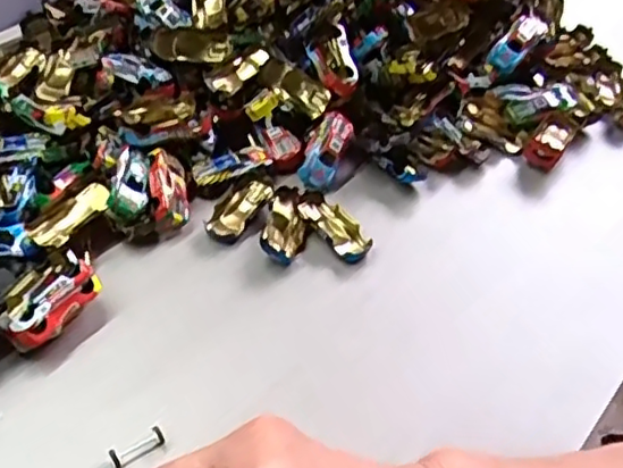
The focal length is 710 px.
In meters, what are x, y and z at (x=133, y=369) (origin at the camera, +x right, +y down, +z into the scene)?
(-0.108, 0.082, 0.428)

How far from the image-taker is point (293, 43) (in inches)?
23.68

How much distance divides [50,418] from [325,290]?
0.191m

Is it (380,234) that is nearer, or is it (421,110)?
(380,234)

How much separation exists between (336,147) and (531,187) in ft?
0.542

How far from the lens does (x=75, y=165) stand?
0.516m

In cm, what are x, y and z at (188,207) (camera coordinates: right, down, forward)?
(-9.0, -1.9, 51.8)

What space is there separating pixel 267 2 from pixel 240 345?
0.313 meters

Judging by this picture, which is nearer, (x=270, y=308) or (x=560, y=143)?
(x=270, y=308)

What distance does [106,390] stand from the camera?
1.370ft

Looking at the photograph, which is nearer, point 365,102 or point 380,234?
point 380,234

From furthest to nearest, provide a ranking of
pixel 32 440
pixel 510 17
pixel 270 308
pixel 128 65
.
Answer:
1. pixel 510 17
2. pixel 128 65
3. pixel 270 308
4. pixel 32 440

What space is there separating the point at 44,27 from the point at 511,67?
0.430 meters

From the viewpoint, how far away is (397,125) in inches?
22.37

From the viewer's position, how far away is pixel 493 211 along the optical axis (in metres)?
0.555

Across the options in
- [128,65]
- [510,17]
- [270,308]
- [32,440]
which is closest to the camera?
[32,440]

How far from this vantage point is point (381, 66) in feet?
1.943

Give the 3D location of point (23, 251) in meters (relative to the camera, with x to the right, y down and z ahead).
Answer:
(-0.193, 0.012, 0.472)

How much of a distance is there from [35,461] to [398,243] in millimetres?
274

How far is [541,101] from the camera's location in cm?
60.4

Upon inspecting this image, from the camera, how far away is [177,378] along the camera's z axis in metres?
0.426

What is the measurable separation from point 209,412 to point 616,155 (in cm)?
41.7

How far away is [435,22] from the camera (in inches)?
24.82
